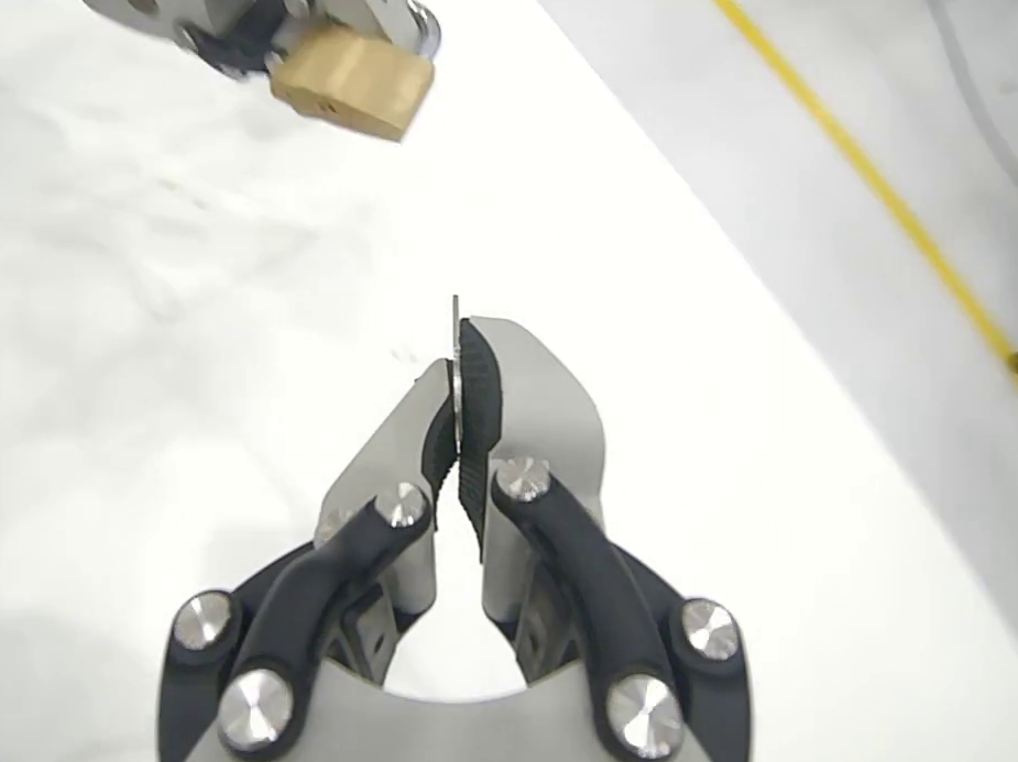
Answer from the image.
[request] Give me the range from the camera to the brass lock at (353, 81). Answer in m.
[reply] approx. 0.158 m
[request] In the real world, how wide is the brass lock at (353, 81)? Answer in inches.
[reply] approx. 1.1 in
